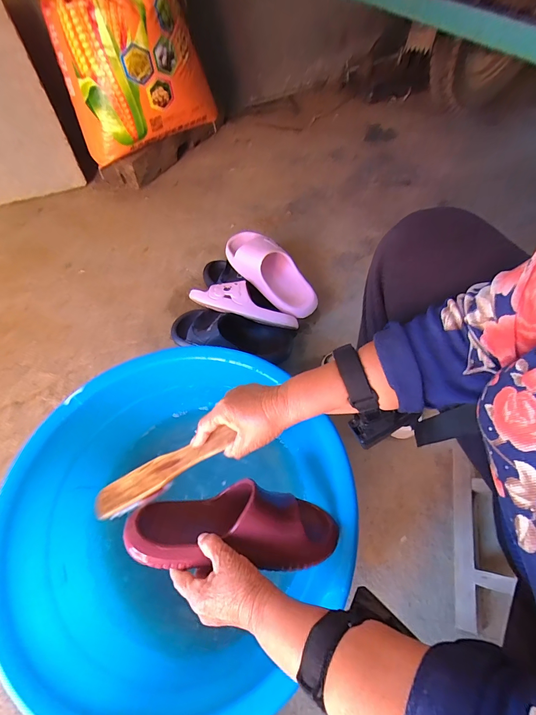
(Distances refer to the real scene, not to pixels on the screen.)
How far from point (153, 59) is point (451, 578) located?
1242 millimetres

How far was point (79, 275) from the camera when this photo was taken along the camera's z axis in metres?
0.87

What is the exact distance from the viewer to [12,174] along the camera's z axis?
3.186 feet

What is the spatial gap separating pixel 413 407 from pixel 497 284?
125 millimetres

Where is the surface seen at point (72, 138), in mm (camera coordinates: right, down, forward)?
(-564, -632, 958)

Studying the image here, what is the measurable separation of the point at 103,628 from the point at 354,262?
88.0cm

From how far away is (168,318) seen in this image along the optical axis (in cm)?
80.0

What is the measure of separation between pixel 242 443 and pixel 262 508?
0.09 metres

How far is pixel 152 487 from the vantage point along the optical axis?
1.312ft

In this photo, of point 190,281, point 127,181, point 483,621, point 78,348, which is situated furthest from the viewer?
point 127,181

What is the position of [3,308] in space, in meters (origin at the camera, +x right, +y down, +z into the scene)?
(-0.651, -0.121, 0.816)

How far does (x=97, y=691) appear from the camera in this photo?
357mm

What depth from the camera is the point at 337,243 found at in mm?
918

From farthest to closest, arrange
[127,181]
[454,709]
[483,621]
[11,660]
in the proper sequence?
[127,181], [483,621], [11,660], [454,709]

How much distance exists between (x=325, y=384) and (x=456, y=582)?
0.43 m

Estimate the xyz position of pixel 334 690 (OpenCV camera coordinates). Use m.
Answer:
(0.047, 0.234, 0.233)

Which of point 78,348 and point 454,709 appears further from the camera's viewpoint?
point 78,348

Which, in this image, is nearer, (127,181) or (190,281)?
(190,281)

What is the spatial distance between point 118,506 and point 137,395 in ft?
0.65

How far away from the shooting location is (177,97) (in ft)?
2.90

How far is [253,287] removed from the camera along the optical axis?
734mm

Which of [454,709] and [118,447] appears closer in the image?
[454,709]

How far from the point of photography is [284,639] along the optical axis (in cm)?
27.3
